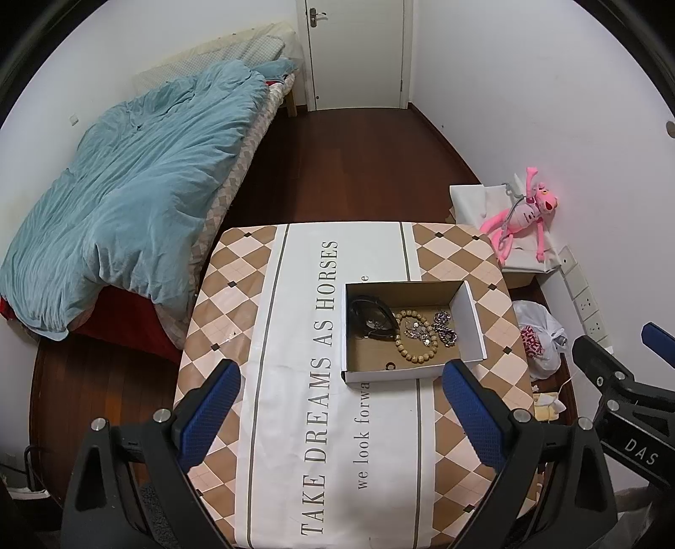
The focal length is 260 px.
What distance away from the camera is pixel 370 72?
1690mm

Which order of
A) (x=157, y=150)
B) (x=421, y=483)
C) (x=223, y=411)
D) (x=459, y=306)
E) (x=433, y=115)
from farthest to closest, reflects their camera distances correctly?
(x=433, y=115), (x=157, y=150), (x=459, y=306), (x=421, y=483), (x=223, y=411)

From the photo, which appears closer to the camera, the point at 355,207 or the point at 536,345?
the point at 536,345

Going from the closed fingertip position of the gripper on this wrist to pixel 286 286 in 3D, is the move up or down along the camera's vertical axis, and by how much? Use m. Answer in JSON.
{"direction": "up", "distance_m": 0.036}

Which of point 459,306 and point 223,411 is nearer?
point 223,411

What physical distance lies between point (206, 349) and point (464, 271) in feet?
1.546

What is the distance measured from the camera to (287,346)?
1.238 feet

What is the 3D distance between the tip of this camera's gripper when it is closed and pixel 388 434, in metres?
0.245

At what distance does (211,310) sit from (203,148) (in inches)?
17.60

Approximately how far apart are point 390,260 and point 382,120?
1.949 metres

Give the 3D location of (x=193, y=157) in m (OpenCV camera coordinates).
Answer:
(-0.363, -0.319, 0.504)

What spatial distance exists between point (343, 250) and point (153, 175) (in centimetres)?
45.8

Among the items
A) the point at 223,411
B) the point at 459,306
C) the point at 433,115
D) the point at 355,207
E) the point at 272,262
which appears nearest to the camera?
the point at 223,411

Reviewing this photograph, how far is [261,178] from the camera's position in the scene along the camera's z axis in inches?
54.68

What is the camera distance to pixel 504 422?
0.065 meters

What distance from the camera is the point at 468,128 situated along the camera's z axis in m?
1.166

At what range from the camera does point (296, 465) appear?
0.925 ft

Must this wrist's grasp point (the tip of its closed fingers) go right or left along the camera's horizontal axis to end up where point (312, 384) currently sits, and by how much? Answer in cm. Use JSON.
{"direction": "left", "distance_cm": 3.9}

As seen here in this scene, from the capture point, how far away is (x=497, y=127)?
2.941 ft

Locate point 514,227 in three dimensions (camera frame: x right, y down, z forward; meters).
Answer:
(0.653, -0.222, 0.789)

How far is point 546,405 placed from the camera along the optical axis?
0.569 m

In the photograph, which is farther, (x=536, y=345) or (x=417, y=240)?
(x=536, y=345)

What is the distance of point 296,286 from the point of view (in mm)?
434

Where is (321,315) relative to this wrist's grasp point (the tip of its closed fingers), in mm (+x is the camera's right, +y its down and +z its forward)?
(-29, 9, 274)

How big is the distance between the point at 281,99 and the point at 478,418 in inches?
65.47

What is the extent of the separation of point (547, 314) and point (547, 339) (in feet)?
0.363

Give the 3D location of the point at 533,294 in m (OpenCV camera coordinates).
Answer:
(0.776, 0.029, 0.831)
